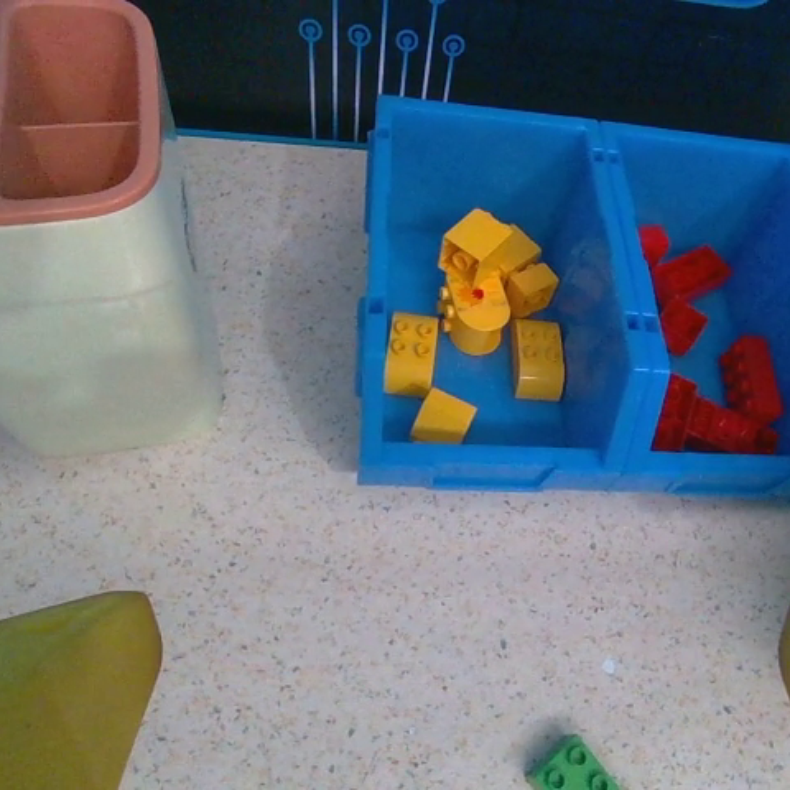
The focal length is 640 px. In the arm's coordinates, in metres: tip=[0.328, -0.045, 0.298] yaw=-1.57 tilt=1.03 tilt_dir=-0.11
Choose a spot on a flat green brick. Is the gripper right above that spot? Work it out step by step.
Flat green brick: at (573, 766)
Spot straight below the gripper: (366, 738)
Error right in the picture: about 0.105 m
Error up in the picture: about -0.012 m
Picture right, in the arm's axes = (cos(yaw), sin(yaw)) = (cos(-1.57), sin(-1.57)) = (0.001, -1.000)
Picture up, in the arm's axes = (-sin(yaw), cos(yaw)) = (1.000, 0.001)
Move = error right * picture right + error up * picture up = 0.105 * (0.001, -1.000) + (-0.012) * (1.000, 0.001) = (-0.012, -0.105) m
New position = tip + move = (0.328, -0.045) + (-0.012, -0.105) = (0.316, -0.150) m
Distance to move = sqrt((-0.012)^2 + (-0.105)^2) = 0.106 m
Lined up (within 0.02 m)? 0.106 >= 0.02, so no
